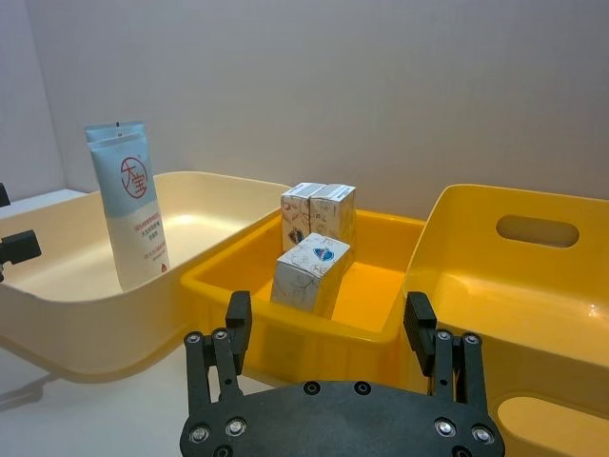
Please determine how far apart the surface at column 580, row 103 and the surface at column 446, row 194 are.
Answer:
15.1 cm.
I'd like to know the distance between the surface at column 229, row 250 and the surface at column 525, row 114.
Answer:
33.4 cm.
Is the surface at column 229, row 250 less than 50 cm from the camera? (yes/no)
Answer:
Yes.
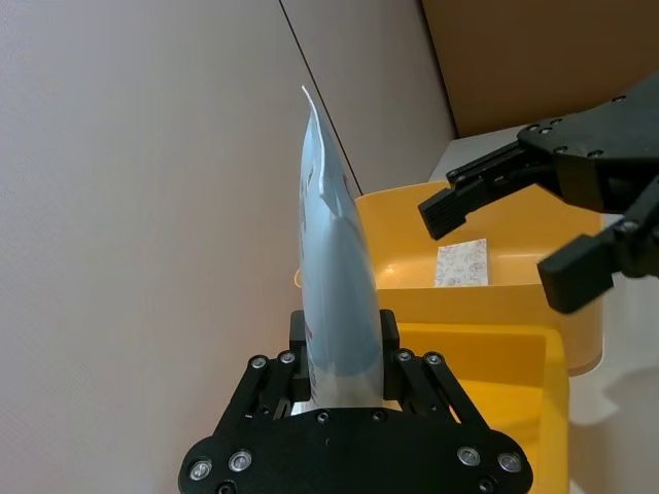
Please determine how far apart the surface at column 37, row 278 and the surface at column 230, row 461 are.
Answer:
22.1 cm.
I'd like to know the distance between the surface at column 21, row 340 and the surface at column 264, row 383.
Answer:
19.9 cm.
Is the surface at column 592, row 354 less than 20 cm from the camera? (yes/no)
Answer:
No.
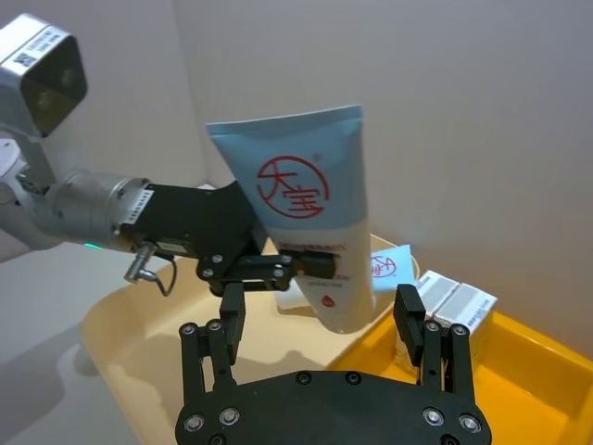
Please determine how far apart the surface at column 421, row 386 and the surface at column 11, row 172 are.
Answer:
27.7 cm.
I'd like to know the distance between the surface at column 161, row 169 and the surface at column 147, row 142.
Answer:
6.5 cm.
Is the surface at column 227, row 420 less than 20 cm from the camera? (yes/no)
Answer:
Yes.
